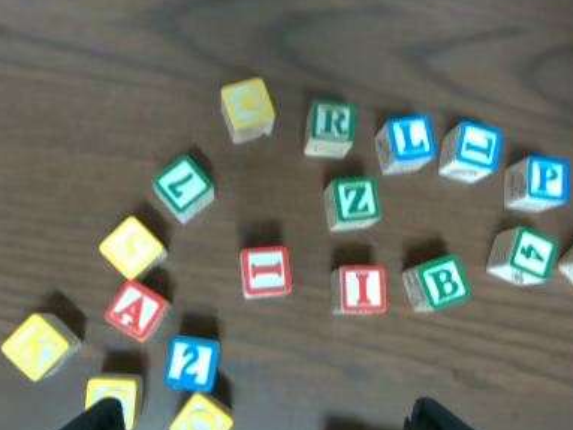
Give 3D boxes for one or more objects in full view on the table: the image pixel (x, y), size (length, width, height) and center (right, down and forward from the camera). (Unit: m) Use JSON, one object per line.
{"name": "yellow letter block", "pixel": [39, 346], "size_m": [0.034, 0.034, 0.031], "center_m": [-0.153, 0.083, 0.299]}
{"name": "green letter block", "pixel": [183, 188], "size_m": [0.033, 0.033, 0.030], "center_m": [-0.069, -0.015, 0.332]}
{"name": "green letter block", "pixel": [440, 283], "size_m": [0.033, 0.032, 0.030], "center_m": [0.101, 0.049, 0.341]}
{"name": "green letter block", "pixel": [349, 203], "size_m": [0.034, 0.032, 0.030], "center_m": [0.043, -0.005, 0.345]}
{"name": "yellow letter block", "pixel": [249, 113], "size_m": [0.034, 0.033, 0.031], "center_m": [-0.029, -0.070, 0.350]}
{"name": "green letter block", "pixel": [331, 126], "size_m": [0.033, 0.032, 0.030], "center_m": [0.029, -0.057, 0.355]}
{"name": "blue letter block", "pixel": [472, 152], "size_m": [0.035, 0.033, 0.030], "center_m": [0.132, -0.044, 0.366]}

